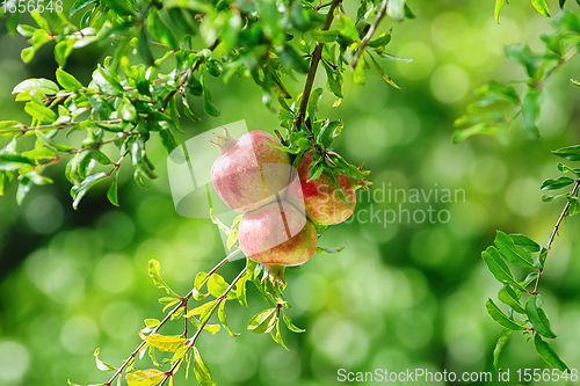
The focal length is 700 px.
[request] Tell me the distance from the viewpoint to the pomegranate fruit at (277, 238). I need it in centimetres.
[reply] Around 62.0 cm.
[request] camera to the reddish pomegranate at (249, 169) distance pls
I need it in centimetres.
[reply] Around 62.1 cm.
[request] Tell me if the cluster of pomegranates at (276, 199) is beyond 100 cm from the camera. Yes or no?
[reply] No.
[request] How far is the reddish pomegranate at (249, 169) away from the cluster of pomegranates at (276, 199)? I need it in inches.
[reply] Around 1.6 in.
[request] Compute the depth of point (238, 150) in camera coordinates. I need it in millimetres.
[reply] Around 636 mm.
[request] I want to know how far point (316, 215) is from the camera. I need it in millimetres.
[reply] Around 648 mm.
